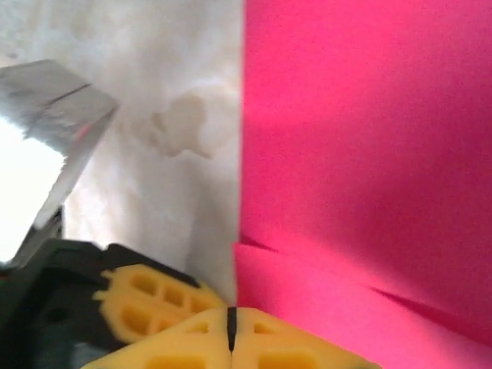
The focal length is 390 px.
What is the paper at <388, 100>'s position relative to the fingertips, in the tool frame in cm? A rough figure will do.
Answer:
4 right, then 5 up, then 3 forward
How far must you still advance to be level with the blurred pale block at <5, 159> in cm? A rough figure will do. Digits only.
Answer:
1
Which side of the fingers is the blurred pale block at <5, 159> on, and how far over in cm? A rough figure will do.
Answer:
5 left
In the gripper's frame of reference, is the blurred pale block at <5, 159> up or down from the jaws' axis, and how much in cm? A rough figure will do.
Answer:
4 up
